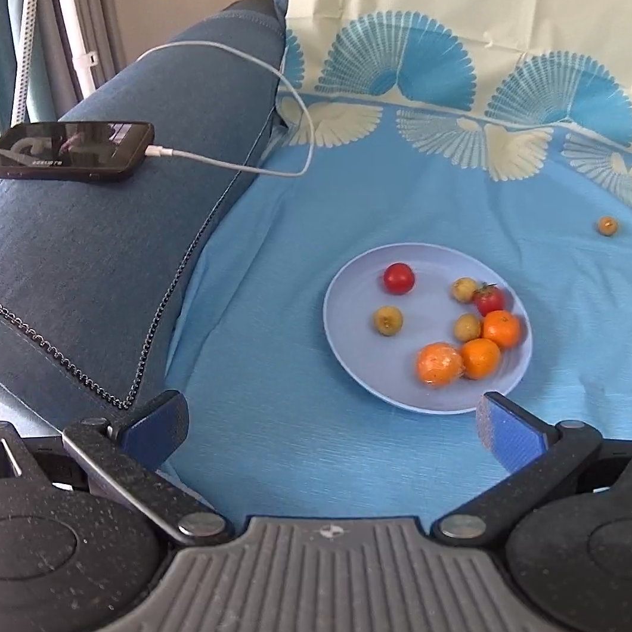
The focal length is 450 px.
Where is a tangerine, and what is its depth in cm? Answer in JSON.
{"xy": [482, 356], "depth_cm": 36.2}
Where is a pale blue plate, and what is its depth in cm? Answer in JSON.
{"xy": [378, 362], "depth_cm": 38.3}
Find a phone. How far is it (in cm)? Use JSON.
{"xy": [50, 149], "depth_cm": 30.7}
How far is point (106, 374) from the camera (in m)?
0.280
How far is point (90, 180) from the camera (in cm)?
30.4
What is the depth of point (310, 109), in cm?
67.4
